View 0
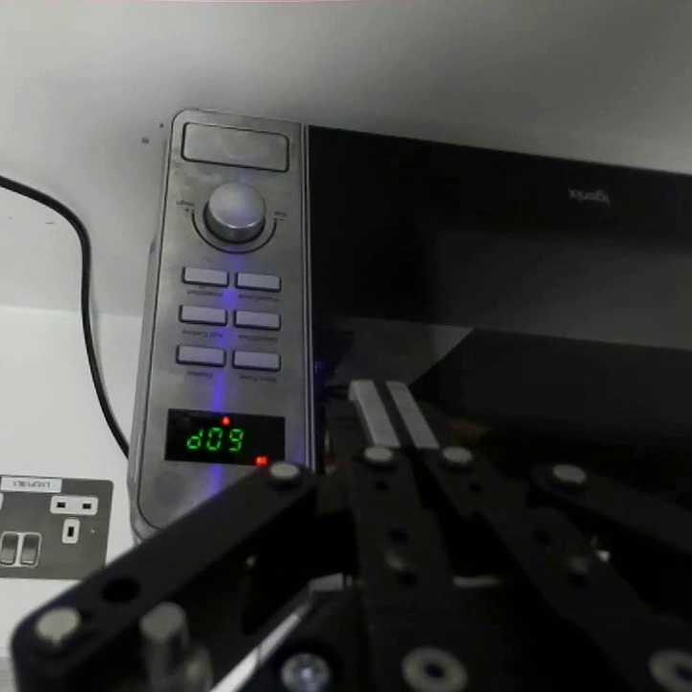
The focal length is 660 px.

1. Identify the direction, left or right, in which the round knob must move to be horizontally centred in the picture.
right
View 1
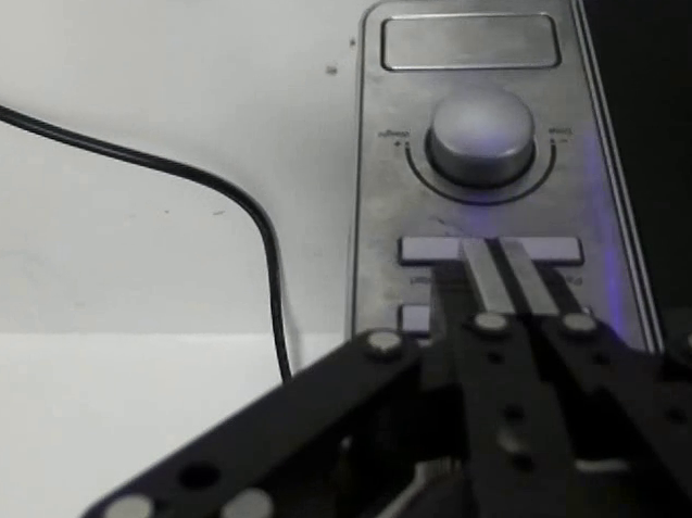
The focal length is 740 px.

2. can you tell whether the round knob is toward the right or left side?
right
